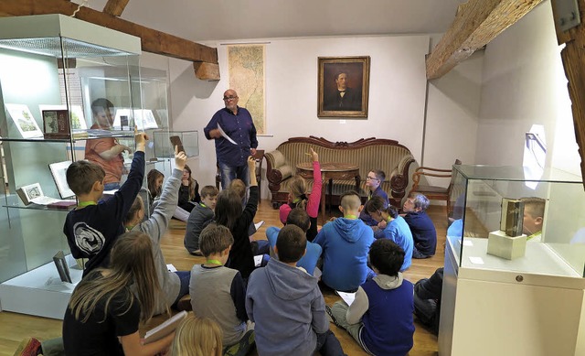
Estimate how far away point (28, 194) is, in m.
2.828
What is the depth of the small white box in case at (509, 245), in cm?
184.8
